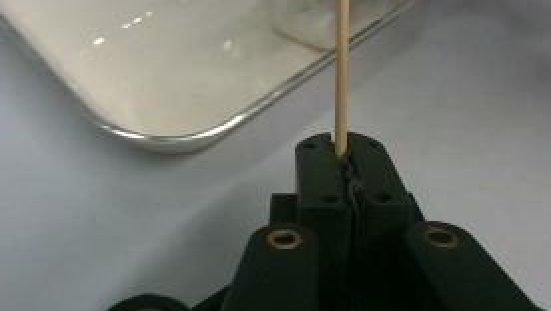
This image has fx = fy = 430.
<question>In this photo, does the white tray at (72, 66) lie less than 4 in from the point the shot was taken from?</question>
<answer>No.</answer>
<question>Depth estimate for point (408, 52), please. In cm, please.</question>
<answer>18.3</answer>
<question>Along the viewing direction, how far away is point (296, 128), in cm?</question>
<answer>15.5</answer>
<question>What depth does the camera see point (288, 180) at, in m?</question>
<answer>0.144</answer>
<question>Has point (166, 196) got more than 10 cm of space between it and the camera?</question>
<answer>Yes.</answer>
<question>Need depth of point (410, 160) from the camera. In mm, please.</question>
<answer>155</answer>
